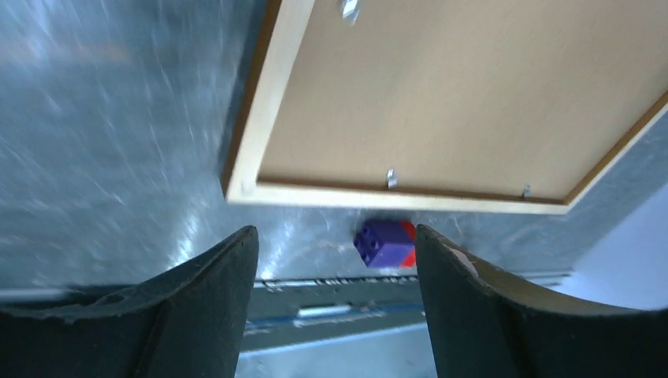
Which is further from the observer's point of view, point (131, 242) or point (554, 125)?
point (554, 125)

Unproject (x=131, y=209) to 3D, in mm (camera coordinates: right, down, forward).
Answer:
(-128, 12, 208)

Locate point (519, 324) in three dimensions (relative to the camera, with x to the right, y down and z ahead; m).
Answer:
(0.033, 0.025, 0.063)

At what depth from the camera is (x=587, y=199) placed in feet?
1.628

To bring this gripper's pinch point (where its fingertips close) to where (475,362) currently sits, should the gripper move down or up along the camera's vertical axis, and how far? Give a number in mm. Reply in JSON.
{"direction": "down", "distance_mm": 24}

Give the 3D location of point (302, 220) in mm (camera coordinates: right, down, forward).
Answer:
(-30, 24, 276)

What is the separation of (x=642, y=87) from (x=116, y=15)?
0.442 m

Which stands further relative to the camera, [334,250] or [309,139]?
[334,250]

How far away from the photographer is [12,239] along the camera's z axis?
0.623ft

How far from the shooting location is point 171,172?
202 mm

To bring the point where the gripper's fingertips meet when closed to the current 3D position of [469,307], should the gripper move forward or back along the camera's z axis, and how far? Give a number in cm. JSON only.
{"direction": "back", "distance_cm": 6.4}

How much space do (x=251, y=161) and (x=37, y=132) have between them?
101 mm

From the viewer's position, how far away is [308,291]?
350 millimetres

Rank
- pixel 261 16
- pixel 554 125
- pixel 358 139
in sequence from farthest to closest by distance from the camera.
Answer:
pixel 554 125
pixel 358 139
pixel 261 16

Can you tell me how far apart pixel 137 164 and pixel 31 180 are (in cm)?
4.9

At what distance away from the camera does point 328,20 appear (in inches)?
6.68

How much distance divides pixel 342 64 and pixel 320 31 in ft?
0.075

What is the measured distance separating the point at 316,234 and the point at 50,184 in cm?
18.1

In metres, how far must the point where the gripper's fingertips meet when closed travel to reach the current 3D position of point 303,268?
0.183

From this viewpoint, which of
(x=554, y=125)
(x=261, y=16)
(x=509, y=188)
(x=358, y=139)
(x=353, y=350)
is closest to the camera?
(x=261, y=16)

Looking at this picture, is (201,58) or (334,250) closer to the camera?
(201,58)

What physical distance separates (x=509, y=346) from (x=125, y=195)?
21.0 cm

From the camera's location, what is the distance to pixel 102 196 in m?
0.195

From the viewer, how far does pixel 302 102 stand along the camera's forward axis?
7.70 inches

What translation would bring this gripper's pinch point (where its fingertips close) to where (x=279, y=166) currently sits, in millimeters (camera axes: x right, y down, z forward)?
(-36, -34, 68)

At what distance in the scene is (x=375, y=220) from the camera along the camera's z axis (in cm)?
31.4

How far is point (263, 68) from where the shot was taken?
0.535 feet
